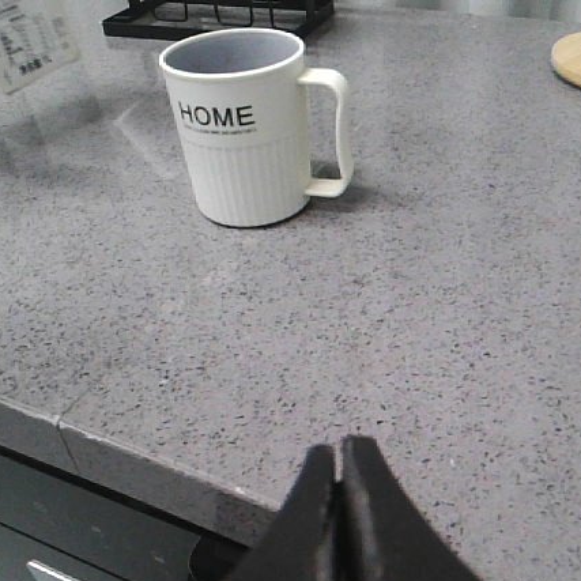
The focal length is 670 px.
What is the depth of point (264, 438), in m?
0.286
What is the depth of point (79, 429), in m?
0.297
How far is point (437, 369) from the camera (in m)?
0.314
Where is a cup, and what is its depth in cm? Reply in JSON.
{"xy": [236, 82], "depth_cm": 35.2}
